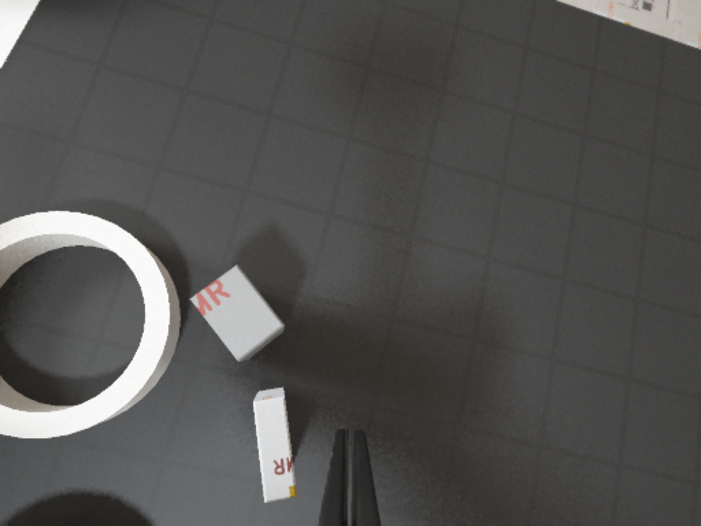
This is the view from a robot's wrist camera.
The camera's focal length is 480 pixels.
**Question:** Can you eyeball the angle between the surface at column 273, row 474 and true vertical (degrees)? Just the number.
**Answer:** 90

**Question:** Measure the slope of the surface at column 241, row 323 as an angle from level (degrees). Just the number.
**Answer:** 0

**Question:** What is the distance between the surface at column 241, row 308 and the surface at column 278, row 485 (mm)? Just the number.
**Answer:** 67

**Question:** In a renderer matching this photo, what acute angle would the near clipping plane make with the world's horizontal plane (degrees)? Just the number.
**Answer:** 14

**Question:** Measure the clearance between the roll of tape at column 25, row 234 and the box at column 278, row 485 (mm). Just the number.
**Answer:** 45

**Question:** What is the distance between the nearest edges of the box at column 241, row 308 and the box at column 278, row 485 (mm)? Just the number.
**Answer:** 16

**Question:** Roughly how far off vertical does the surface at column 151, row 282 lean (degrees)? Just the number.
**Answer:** 90

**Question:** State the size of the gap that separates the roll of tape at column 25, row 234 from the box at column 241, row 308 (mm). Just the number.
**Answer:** 15

